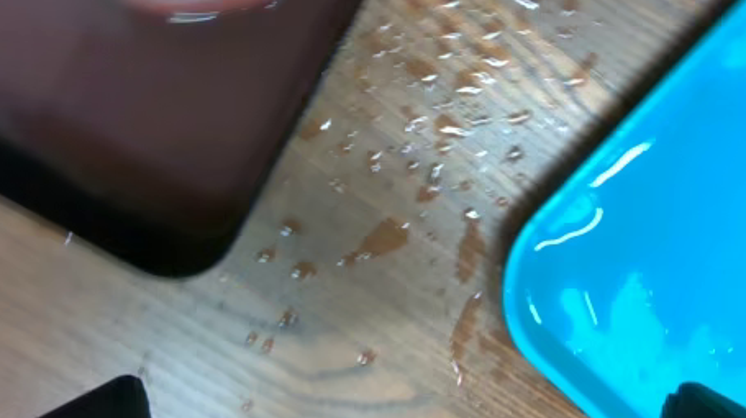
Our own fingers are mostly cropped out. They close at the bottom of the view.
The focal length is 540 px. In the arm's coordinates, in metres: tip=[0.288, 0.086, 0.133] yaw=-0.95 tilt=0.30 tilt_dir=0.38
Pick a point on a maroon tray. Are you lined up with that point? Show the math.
Maroon tray: at (113, 112)
Spot straight below the gripper: (382, 240)
Error right in the image ≈ -0.109 m
Error up in the image ≈ 0.054 m
Image right, in the arm's axes = (cos(yaw), sin(yaw)) = (cos(-0.95), sin(-0.95)) = (0.582, -0.813)
Image up, in the arm's axes = (-sin(yaw), cos(yaw)) = (0.813, 0.582)
Move = error right × image right + error up × image up = -0.109 × (0.582, -0.813) + 0.054 × (0.813, 0.582) = (-0.020, 0.120) m
Target = tip + move = (0.288, 0.086) + (-0.020, 0.120) = (0.268, 0.206) m
Length of the move = √((-0.020)² + 0.120²) = 0.122 m
Lined up (within 0.02 m)? 0.122 ≥ 0.02, so no
